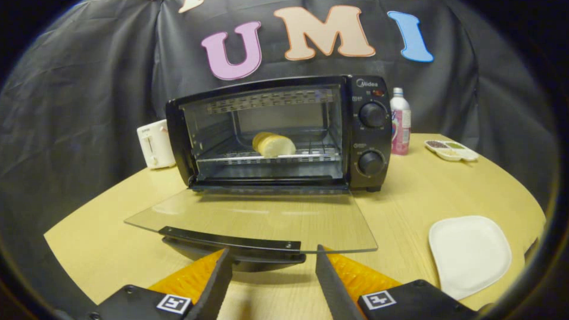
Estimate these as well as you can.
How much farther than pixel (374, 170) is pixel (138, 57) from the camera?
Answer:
0.395 metres.
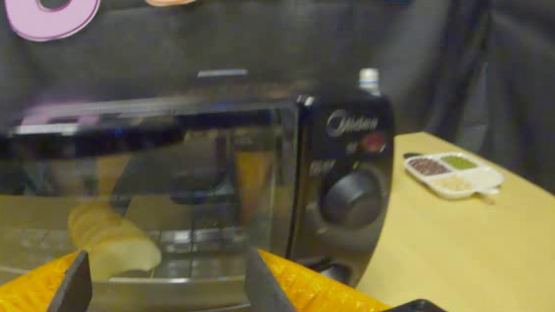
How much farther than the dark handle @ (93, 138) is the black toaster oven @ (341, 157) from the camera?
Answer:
0.030 metres.
